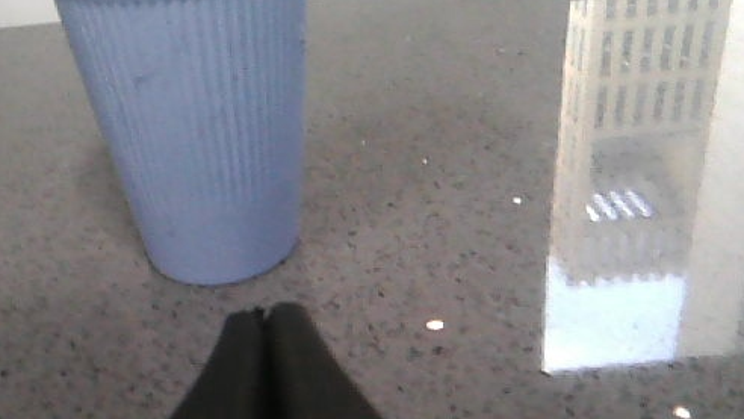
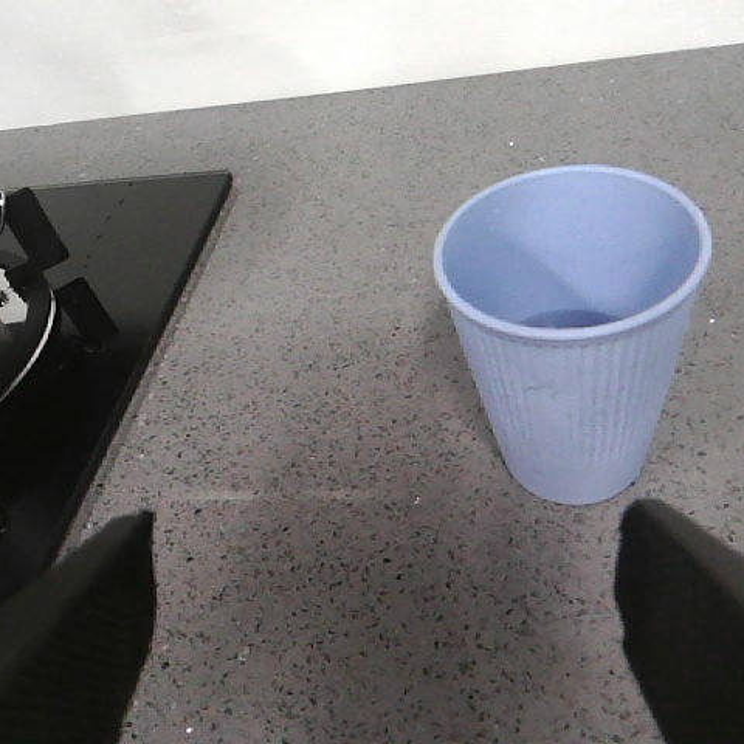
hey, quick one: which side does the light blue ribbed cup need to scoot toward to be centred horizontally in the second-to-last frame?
Right.
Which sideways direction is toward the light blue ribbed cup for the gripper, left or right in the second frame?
Right.
